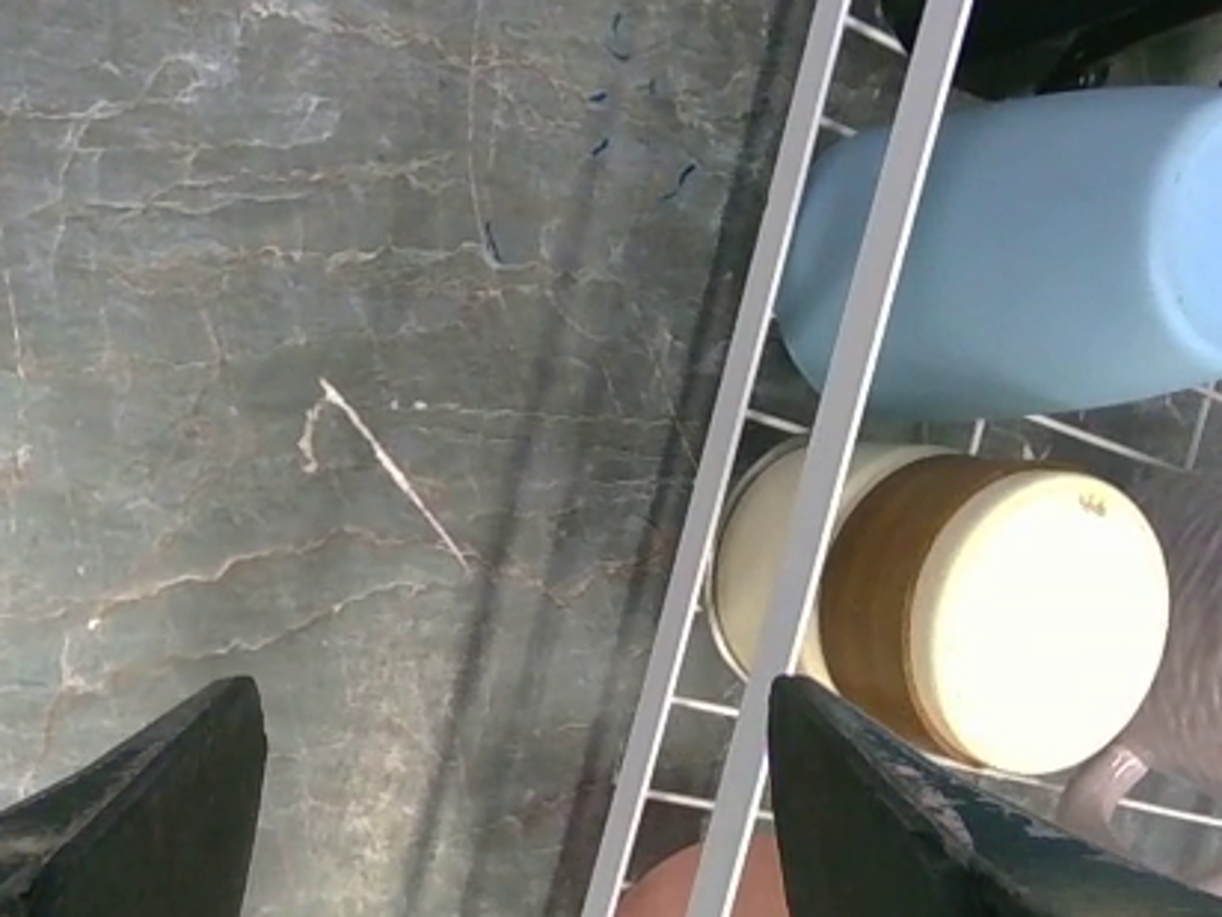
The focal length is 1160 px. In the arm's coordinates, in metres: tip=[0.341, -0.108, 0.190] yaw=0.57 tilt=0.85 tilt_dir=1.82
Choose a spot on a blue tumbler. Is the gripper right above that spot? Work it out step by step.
Blue tumbler: pixel (1125, 241)
Going straight down, the gripper lands at: (295, 568)
Error right in the picture: about 0.132 m
Error up in the picture: about 0.070 m
Picture right, in the arm's axes = (cos(yaw), sin(yaw)) = (cos(0.57), sin(0.57)) = (0.842, 0.540)
Picture up, in the arm's axes = (-sin(yaw), cos(yaw)) = (-0.540, 0.842)
Move = error right * picture right + error up * picture up = 0.132 * (0.842, 0.540) + 0.070 * (-0.540, 0.842) = (0.073, 0.130) m
Target = tip + move = (0.341, -0.108) + (0.073, 0.130) = (0.414, 0.022) m
Distance to move = sqrt(0.073^2 + 0.130^2) = 0.149 m
Lined up (within 0.02 m)? 0.149 >= 0.02, so no
